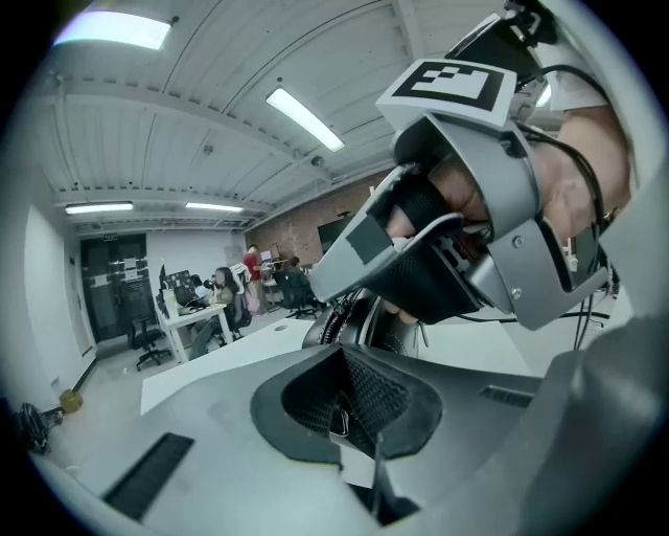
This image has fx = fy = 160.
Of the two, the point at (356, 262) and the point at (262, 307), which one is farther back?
The point at (262, 307)
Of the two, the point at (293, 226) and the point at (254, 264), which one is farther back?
The point at (293, 226)
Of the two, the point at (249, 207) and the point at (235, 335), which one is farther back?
The point at (249, 207)
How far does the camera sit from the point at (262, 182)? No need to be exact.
~2.9 m
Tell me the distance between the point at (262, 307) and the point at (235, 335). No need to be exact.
~1.8 m
